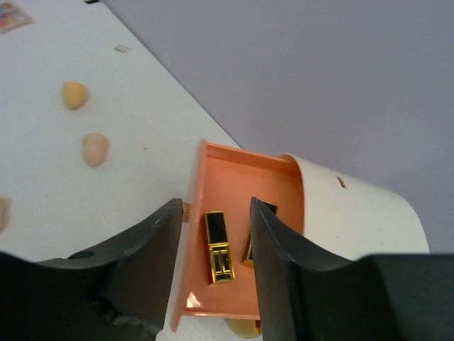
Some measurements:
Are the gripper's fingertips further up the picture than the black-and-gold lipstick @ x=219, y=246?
yes

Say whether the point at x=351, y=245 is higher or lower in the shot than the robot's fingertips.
lower

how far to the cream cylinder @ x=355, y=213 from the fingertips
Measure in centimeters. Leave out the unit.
20.9

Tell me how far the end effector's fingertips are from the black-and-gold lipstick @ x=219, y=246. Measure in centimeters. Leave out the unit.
13.4

